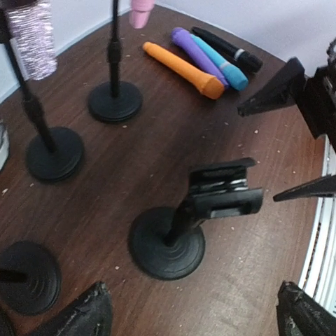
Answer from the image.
**Question:** Measured only along the gripper's pointing direction, how far away from the fingertips is the empty clip stand located at x=222, y=193?
Options: 0.13 m | 0.08 m | 0.05 m | 0.21 m
**Answer:** 0.08 m

**Question:** The empty clip stand located at x=222, y=193 on the left side of the tool?
Options: No | Yes
**Answer:** No

**Question:** From the hand camera, give the empty clip stand located at x=222, y=193's vertical offset from the gripper centerline. (in m) Round it.
**Answer:** 0.01 m up

